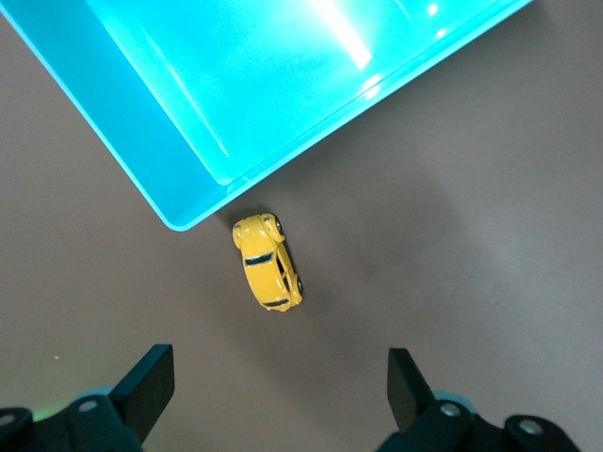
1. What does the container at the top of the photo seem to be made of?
It seems to be made of shiny plastic.
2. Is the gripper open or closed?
The gripper is open.
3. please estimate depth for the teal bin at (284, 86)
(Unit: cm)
33.1 centimeters
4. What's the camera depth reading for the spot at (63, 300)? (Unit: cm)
44.0 centimeters
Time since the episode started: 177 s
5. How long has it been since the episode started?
177 seconds
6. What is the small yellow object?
It is a toy car.
